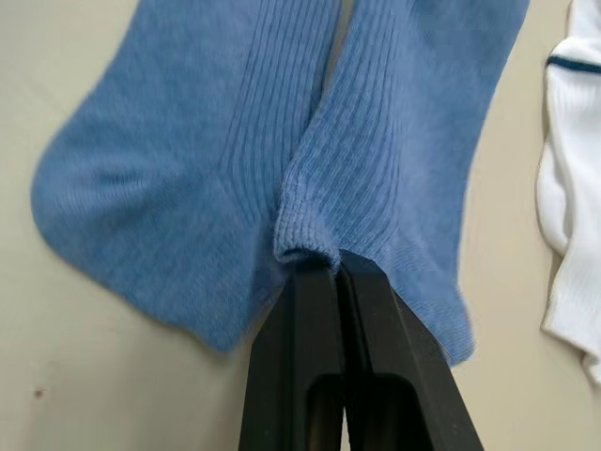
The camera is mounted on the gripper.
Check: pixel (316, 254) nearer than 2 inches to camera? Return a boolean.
False
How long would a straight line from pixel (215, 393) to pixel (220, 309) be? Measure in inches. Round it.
1
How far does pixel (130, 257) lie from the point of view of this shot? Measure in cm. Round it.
9
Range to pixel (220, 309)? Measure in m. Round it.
0.10
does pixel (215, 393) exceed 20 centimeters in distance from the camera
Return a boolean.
False
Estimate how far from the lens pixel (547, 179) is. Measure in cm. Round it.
18
